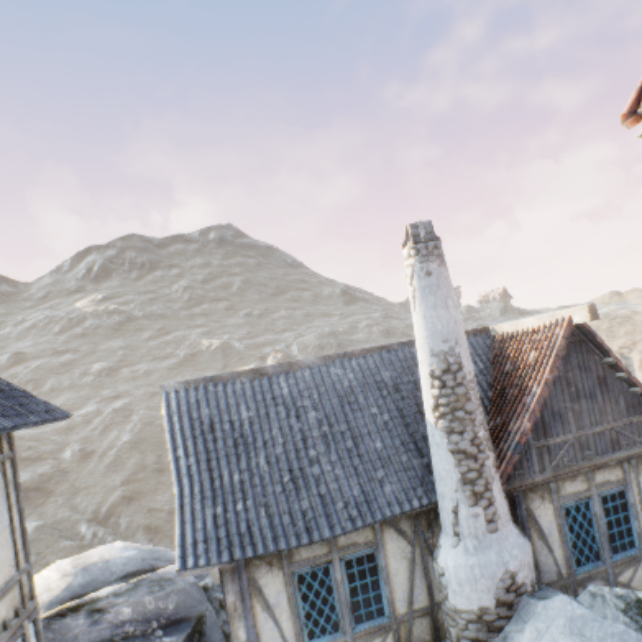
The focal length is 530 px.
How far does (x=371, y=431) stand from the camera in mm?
10570

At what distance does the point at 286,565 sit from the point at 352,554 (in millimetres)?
1194

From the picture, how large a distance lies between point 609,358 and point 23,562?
35.4ft

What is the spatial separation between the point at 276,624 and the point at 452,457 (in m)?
4.16

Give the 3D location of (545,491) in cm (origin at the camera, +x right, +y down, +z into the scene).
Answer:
(432, 327, 960)

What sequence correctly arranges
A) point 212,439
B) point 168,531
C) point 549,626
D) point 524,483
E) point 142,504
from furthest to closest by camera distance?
point 142,504
point 168,531
point 212,439
point 524,483
point 549,626

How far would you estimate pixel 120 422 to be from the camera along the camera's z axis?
48.4m

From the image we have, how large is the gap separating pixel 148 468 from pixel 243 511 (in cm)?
3522

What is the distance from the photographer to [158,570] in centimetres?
1090

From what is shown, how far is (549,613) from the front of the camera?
7.79 meters

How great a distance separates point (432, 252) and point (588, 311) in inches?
121

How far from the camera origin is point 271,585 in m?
9.11

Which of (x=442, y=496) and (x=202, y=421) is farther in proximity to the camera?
(x=202, y=421)

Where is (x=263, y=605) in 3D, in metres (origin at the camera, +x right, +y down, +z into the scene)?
(-0.94, 4.88, 9.05)

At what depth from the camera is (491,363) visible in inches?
469

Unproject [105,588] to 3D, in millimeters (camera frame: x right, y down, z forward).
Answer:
(-4168, 5279, 10667)

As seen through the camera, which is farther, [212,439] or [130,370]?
[130,370]

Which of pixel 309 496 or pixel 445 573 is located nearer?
pixel 445 573

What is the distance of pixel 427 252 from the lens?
9.29 meters

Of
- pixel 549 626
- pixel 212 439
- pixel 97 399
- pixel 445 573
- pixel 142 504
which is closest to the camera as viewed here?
pixel 549 626

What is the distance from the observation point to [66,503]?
36.9 metres

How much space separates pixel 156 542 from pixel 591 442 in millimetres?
29590

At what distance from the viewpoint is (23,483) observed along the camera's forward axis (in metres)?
38.9
